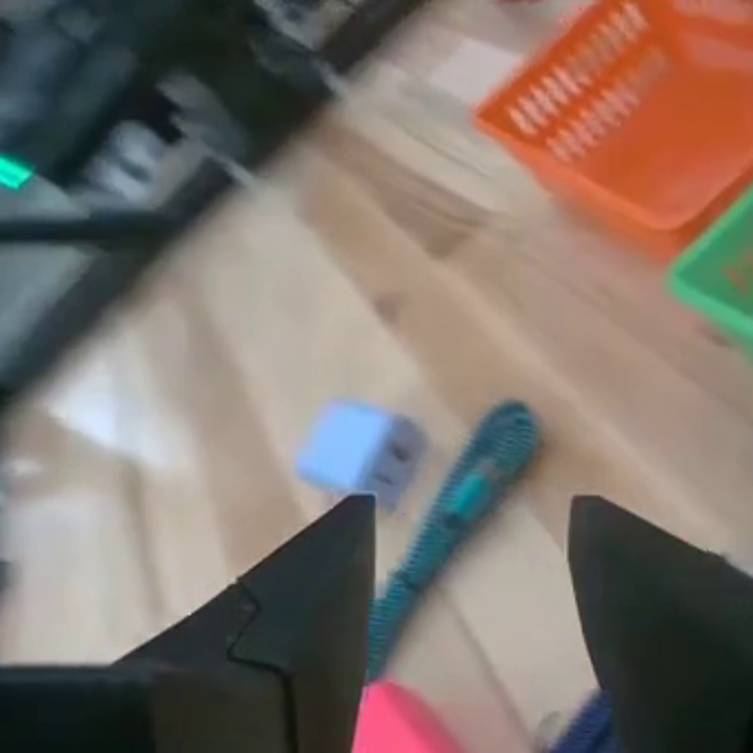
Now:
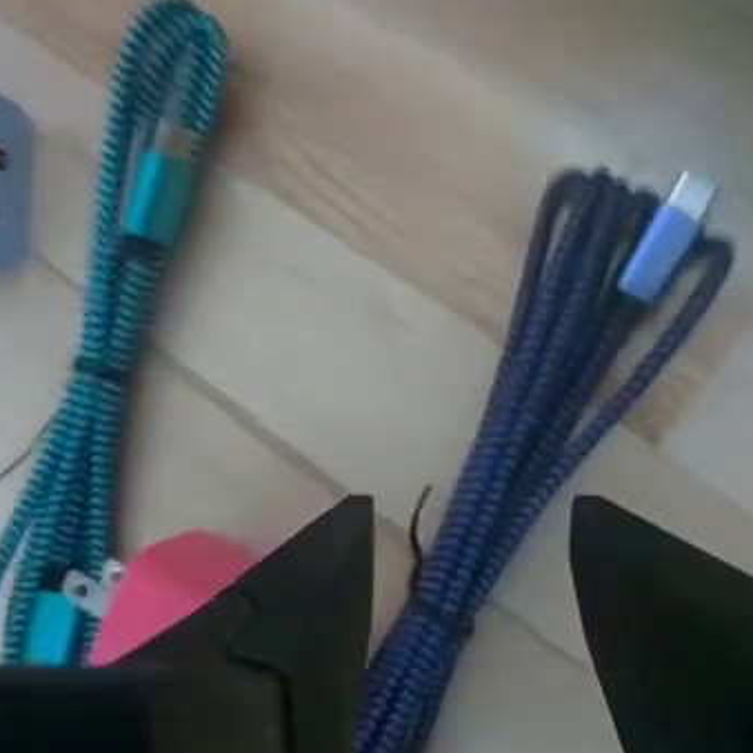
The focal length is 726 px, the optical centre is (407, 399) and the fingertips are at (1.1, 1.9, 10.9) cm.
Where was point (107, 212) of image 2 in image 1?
[442, 496]
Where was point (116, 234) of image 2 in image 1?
[443, 509]
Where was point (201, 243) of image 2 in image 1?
[486, 529]
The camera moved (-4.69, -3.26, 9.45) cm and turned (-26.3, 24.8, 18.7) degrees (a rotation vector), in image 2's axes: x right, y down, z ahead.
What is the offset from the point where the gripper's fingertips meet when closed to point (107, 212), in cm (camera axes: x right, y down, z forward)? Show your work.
Match in image 1: (442, 496)
Lens distortion: small, but the parallax is too slight for a reliable depth
Depth by eye ~ 15.5 cm
Right of the camera = (x - centre x) * depth / focal length = (107 - 407) * 15.5 / 726 = -6.4 cm
Down from the camera = (y - centre y) * depth / focal length = (212 - 399) * 15.5 / 726 = -4.0 cm
From the fingertips = (right, down, depth) - fingertips = (-6.4, -4.0, 15.5) - (1.1, 1.9, 10.9) = (-7.5, -5.9, 4.6) cm
Between the fingers? no
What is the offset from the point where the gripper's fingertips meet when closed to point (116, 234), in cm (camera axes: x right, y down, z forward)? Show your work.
Match in image 1: (443, 509)
Lens distortion: small
With the camera's turn undone = (443, 509) rotated by (26.3, -24.8, -18.7) degrees = (88, 201)
Parallax in y = 201 - 234 = -33 px
Pixels from centre = 201 - 399 = -198 px
Depth = (focal length * move down - pixels from centre * move ahead) / parallax = (726 * (-3.26) - (-198) * 9.45) / (-33) = (-2366.76 - (-1871.1)) / (-33) = -495.66 / (-33) = 15.0 cm
Right of the camera = (x - centre x) * depth / focal length = (116 - 407) * 15.0 / 726 = -6.0 cm
Down from the camera = (y - centre y) * depth / focal length = (234 - 399) * 15.0 / 726 = -3.4 cm
From the fingertips = (right, down, depth) - fingertips = (-6.0, -3.4, 15.0) - (1.1, 1.9, 10.9) = (-7.1, -5.3, 4.1) cm
Between the fingers? no
